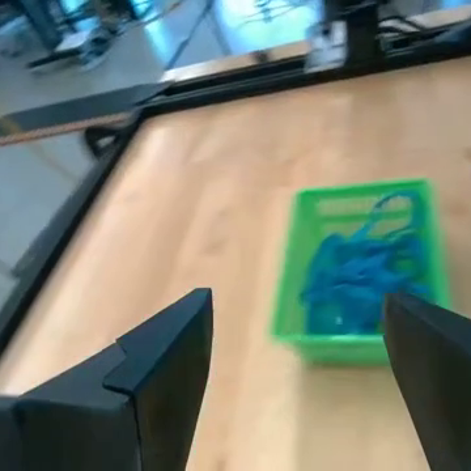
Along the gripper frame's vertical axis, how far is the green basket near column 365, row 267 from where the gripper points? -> 7.4 centimetres down.
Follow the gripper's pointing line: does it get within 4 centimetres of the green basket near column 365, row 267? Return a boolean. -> False
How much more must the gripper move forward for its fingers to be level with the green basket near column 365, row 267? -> Roughly 19.8 centimetres.
